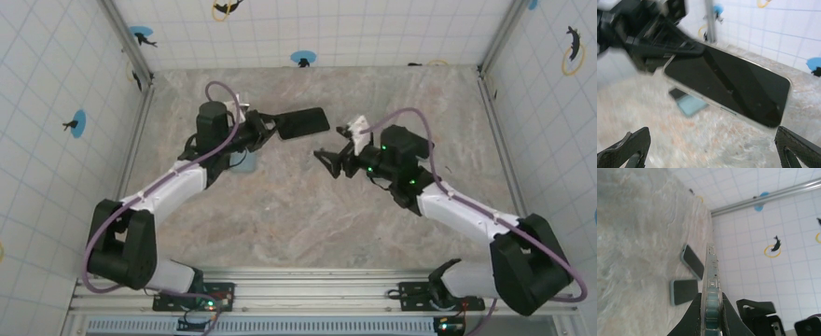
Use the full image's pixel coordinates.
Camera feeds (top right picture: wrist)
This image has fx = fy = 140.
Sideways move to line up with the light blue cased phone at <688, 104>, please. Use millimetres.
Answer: Taken left-right from the claw, the light blue cased phone at <688, 104> is located 71 millimeters to the left.
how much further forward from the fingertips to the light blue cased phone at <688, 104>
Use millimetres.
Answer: The approach-axis offset between the TCP and the light blue cased phone at <688, 104> is 278 millimeters.
